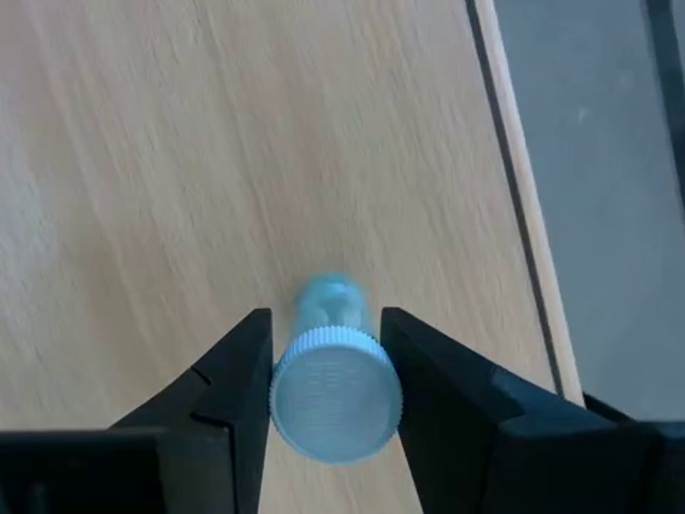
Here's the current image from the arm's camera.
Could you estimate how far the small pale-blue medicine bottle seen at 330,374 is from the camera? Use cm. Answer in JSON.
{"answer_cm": 8.5}
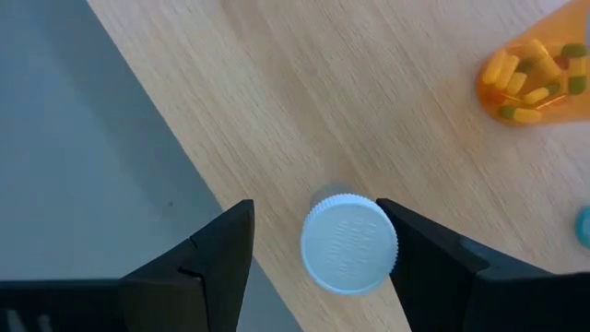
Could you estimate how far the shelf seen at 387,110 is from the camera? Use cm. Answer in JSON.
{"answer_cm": 13.9}
